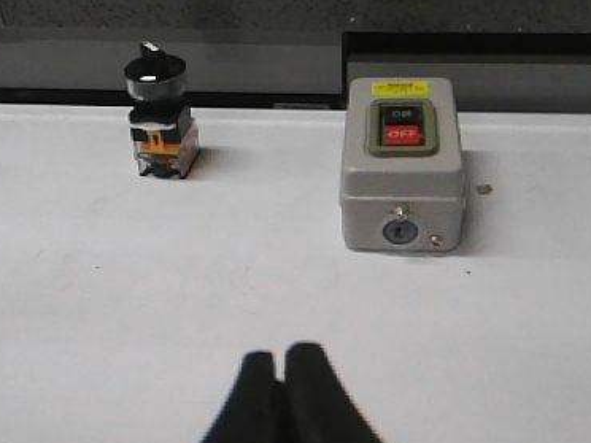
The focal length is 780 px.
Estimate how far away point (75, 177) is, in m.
0.466
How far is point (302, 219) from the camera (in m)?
0.417
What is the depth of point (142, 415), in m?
0.313
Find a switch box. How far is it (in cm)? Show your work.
Position in the image: (402, 165)
Edge pixels: (342, 165), (463, 165)
Span in the image = 463 - 342 = 121 px
True span ~ 5.5 cm
Distance = focal length * true span / span in the image = 780 * 5.5 / 121 = 35.5 cm
